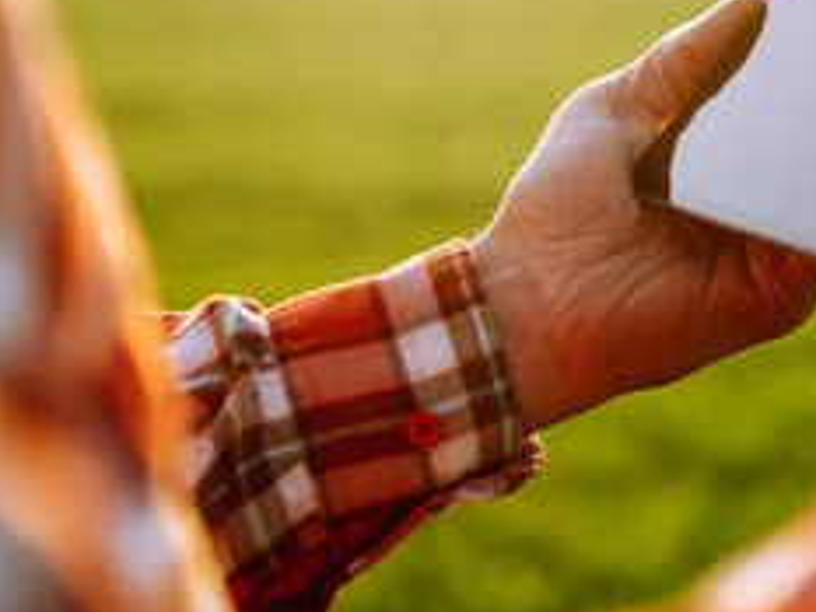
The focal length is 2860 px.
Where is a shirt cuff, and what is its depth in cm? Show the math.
Position in the image: (404, 396)
Opposite edges: (390, 271), (415, 526)
Span in pixels = sqrt((415 - 390)^2 + (526 - 271)^2) = 256 px
Real span: about 7.9 cm
Depth = focal length * real span / span in pixels = 2860 * 7.9 / 256 = 88.3 cm
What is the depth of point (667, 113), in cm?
93.0
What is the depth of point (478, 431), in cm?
89.6
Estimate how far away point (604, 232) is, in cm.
92.1
